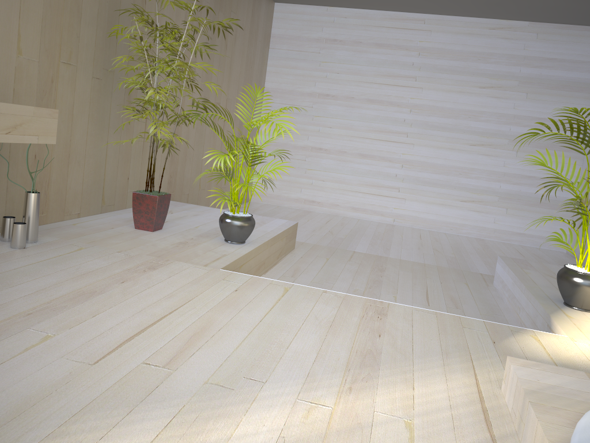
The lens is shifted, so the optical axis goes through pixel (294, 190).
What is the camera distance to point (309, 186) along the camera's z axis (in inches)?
304

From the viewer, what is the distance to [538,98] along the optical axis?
693 centimetres

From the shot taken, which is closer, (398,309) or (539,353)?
(539,353)

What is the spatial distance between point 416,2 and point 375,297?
4.56 meters

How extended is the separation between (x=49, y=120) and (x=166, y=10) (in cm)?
238

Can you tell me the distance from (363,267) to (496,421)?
2.94 meters

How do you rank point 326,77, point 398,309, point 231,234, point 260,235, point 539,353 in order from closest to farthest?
1. point 539,353
2. point 398,309
3. point 231,234
4. point 260,235
5. point 326,77

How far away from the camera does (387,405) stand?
1596 millimetres

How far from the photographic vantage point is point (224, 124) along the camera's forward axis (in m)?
6.39

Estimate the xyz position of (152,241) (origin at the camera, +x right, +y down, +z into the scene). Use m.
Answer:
(-0.94, 0.33, 3.35)

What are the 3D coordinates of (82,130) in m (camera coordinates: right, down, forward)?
(-1.52, -0.44, 3.66)

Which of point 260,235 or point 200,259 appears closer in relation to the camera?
point 200,259

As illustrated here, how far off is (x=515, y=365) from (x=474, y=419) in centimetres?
26

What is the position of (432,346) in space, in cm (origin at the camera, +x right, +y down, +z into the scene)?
(58, 65, 214)

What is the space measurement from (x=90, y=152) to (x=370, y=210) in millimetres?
4620

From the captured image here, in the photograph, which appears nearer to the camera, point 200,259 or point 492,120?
point 200,259

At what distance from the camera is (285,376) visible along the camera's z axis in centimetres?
170

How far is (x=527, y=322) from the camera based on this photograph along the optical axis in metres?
3.27

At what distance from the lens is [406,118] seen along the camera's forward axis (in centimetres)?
733

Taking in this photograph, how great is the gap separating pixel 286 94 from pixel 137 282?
559 centimetres

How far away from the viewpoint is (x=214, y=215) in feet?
15.3

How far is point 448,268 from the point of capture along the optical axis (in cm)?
496

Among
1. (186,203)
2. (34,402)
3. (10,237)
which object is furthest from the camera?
(186,203)
